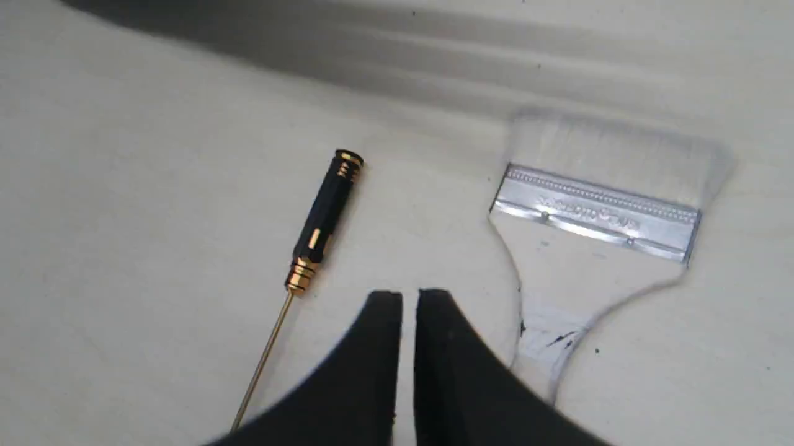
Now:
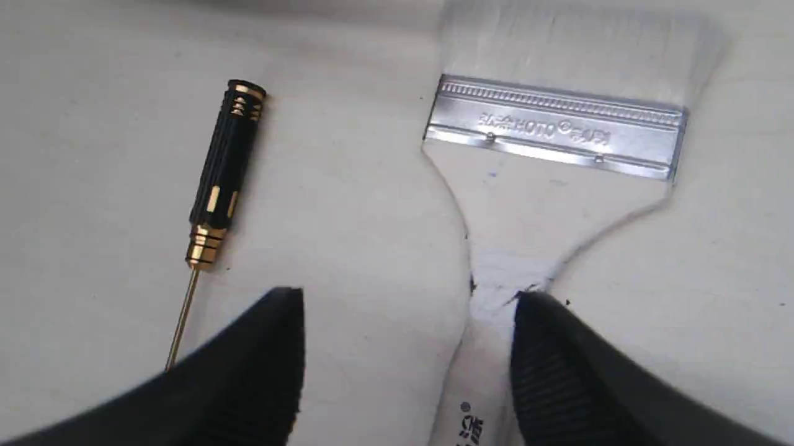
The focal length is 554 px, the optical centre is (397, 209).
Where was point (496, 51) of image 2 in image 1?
[553, 150]
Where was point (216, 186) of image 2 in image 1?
[317, 228]
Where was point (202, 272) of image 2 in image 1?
[295, 297]
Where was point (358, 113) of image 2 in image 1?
[437, 185]
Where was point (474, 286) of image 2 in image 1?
[523, 328]
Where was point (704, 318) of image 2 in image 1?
[709, 373]
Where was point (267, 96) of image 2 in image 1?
[363, 164]
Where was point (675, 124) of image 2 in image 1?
[691, 220]
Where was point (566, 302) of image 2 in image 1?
[595, 350]
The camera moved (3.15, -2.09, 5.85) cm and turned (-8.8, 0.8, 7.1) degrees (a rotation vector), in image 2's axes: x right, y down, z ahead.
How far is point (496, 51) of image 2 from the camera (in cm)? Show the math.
In image 1: (553, 150)
Lens distortion: small
With the camera's turn undone = (553, 150) rotated by (8.8, -0.8, -7.1) degrees = (535, 43)
Parallax in x = 535 - 496 = 39 px
Pixels from centre = 535 - 397 = 138 px
Depth = (focal length × move right - pixels from centre × move ahead) / parallax = (554 × 3.15 - 138 × 5.85) / 39 = (1745.1 - 807.3) / 39 = 937.8 / 39 = 24.0 cm
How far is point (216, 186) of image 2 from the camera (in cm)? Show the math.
In image 1: (317, 228)
Lens distortion: small
With the camera's turn undone = (317, 228) rotated by (8.8, -0.8, -7.1) degrees = (306, 153)
Parallax in x = 306 - 216 = 90 px
Pixels from centre = 306 - 397 = -91 px
Depth = (focal length × move right - pixels from centre × move ahead) / parallax = (554 × 3.15 - (-91) × 5.85) / 90 = (1745.1 - (-532.35)) / 90 = 2277.45 / 90 = 25.3 cm
